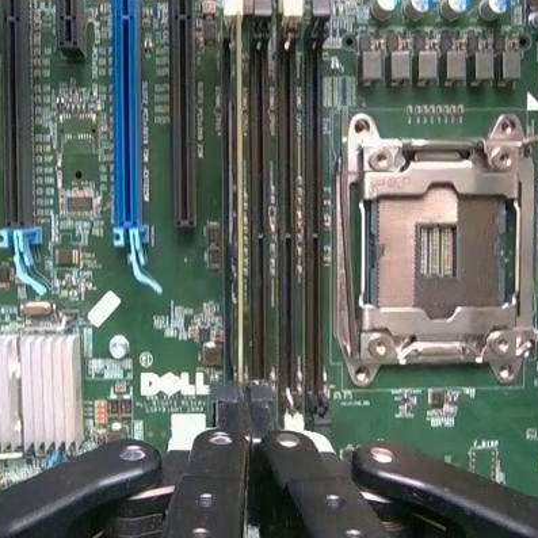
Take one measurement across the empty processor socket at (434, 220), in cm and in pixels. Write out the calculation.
Actual size ≈ 8.3 cm
Edges: (433, 141), (437, 363)
Size in pixels = √((437 − 433)² + (363 − 141)²) = 222 px
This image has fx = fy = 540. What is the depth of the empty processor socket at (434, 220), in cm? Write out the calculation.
Depth = focal length × actual size ÷ size in pixels = 540 × 8.3 ÷ 222 = 20.2 cm
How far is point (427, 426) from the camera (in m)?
0.205
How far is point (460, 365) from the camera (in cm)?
20.4
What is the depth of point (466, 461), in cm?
20.6
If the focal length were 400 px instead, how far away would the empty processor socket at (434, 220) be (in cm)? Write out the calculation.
Depth = focal length × actual size ÷ size in pixels = 400 × 8.3 ÷ 222 = 15.0 cm
